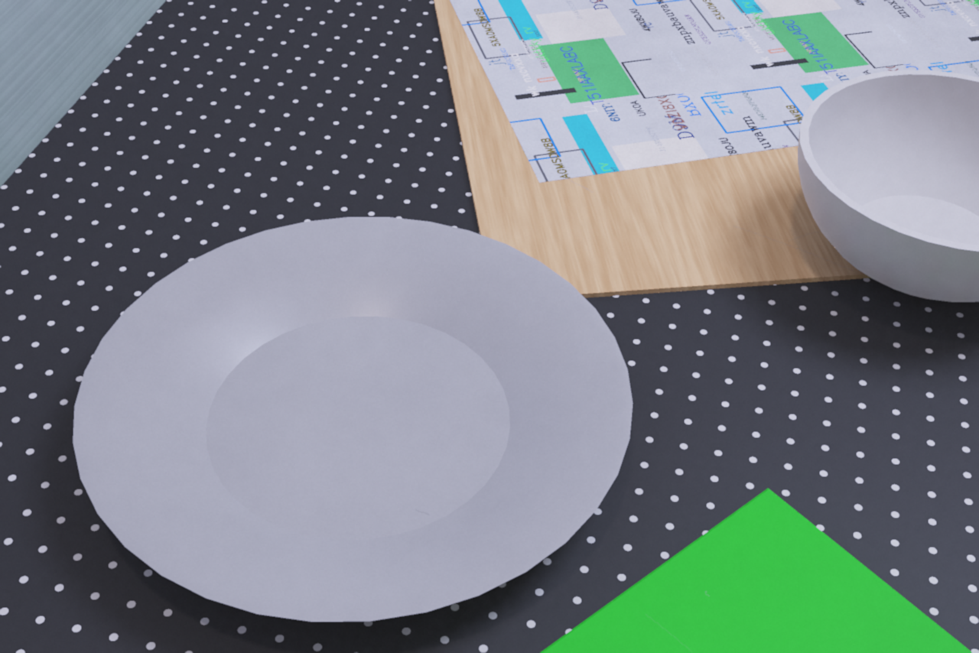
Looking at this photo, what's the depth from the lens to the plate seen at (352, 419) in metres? 0.374
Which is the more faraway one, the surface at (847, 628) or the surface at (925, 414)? surface at (925, 414)
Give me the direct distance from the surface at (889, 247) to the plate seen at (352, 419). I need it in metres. 0.173
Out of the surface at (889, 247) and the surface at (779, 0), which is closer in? surface at (889, 247)
